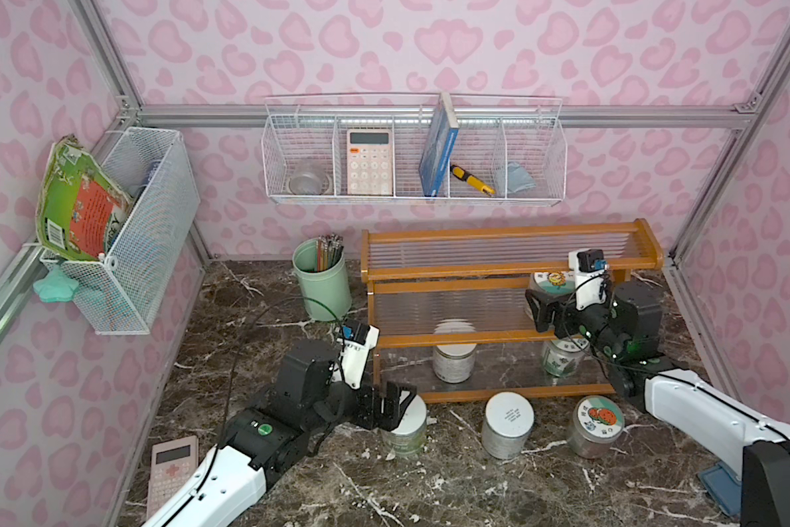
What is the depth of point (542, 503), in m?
0.85
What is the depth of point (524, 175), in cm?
103.0
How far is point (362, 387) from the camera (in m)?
0.68
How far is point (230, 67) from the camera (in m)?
0.92
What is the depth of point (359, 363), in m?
0.69
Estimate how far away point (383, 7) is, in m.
0.85
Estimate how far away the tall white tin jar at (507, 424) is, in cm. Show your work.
Actual span ≈ 8.4 cm
Edge pixels: (482, 420), (532, 428)
Apparent span = √((532 − 482)² + (428 − 420)²) = 51 px
Focal length ≈ 500 px
Depth = focal length × actual span ÷ apparent span = 500 × 8.4 ÷ 51 = 82.4 cm
